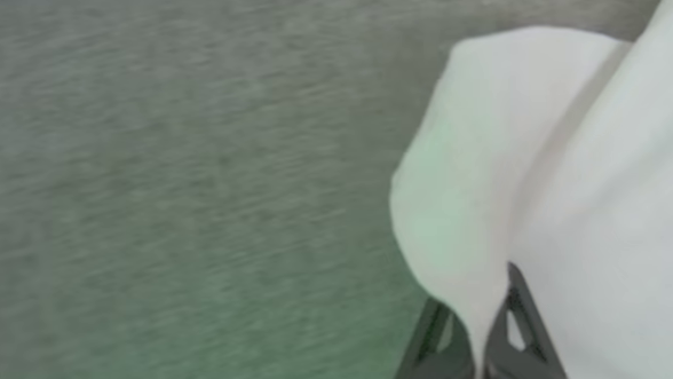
Question: What's the distance to the spot at pixel (139, 9) from the camera position?
A. 0.582 meters B. 0.148 meters C. 0.294 meters
Answer: B

Question: What depth does the camera see the spot at pixel (372, 71) at?
A. 0.081 meters B. 0.137 meters C. 0.048 meters D. 0.028 meters
Answer: B

Question: Say how far the spot at pixel (139, 9) is from the spot at pixel (379, 226).
A. 0.153 meters B. 0.077 meters
Answer: B

Question: How far away does the spot at pixel (135, 258) sit from the point where this was shot?
A. 0.080 meters B. 0.141 meters
Answer: B

Question: Estimate how far from the lens the spot at pixel (271, 135) is.
A. 0.139 meters B. 0.093 meters
Answer: A

Question: What's the depth of the spot at pixel (393, 73) in this frame?
A. 0.325 meters B. 0.136 meters C. 0.211 meters
Answer: B

Question: In the actual world, the spot at pixel (200, 160) is how far from the spot at pixel (393, 73)?
A. 0.068 meters B. 0.048 meters
Answer: B

